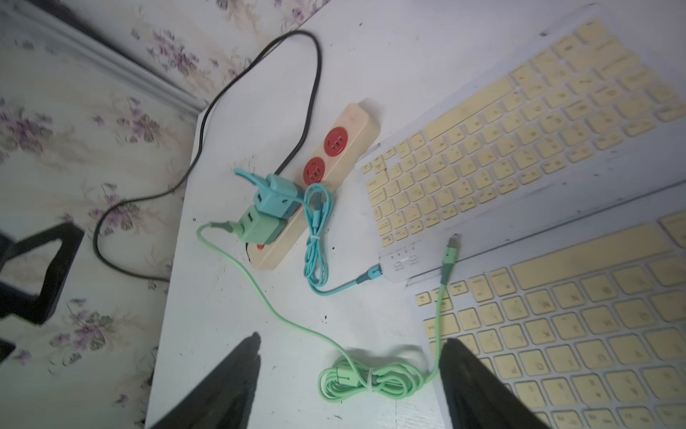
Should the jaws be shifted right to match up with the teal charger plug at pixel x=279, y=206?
No.
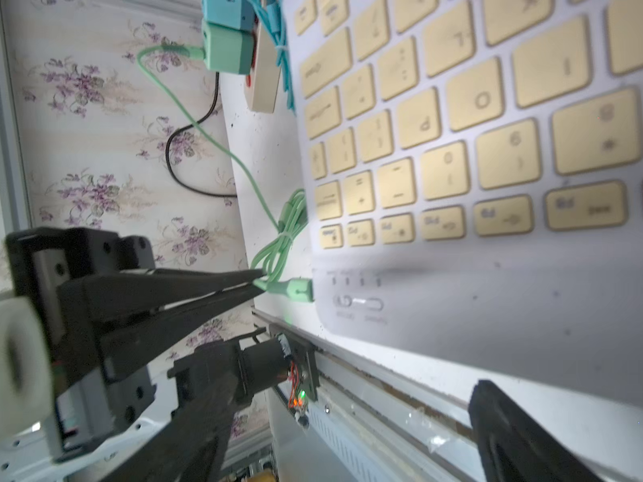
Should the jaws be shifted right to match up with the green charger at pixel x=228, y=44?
No.
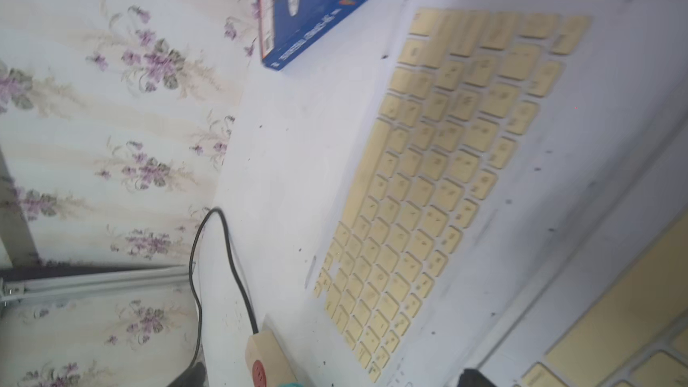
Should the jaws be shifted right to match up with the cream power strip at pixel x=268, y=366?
No.
